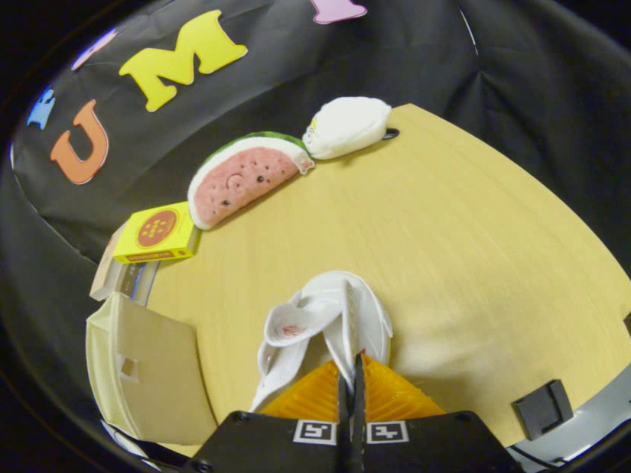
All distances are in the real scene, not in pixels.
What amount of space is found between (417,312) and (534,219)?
0.23 m

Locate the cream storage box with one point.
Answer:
(143, 365)

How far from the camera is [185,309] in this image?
0.44 meters

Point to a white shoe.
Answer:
[315,322]

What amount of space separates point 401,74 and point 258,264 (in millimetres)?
779

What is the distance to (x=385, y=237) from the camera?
0.34 metres

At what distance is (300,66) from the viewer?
555mm

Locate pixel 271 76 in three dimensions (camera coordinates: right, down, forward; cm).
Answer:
(-15.7, -53.5, 56.6)

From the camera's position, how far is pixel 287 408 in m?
0.08

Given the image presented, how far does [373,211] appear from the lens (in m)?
0.38

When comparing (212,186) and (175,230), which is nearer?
(212,186)

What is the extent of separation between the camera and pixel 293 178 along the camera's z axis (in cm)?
55.8

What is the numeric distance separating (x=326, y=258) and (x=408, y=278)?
4.99 inches

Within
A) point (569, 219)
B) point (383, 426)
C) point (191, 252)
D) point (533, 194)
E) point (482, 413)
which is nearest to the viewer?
point (383, 426)

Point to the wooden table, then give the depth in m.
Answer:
[476,258], 0.251 m

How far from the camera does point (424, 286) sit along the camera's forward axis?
26.1 cm

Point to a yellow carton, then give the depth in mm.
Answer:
(158, 233), 544 mm

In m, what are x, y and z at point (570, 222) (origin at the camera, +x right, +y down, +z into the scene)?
(0.348, -0.030, 0.201)

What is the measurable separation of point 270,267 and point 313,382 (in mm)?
306

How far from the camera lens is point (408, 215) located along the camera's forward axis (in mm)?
346

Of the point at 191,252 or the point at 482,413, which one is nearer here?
the point at 482,413

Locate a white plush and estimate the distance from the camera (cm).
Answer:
(347, 125), 43.3 cm

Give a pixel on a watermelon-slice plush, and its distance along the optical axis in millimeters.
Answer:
[242, 176], 485 millimeters
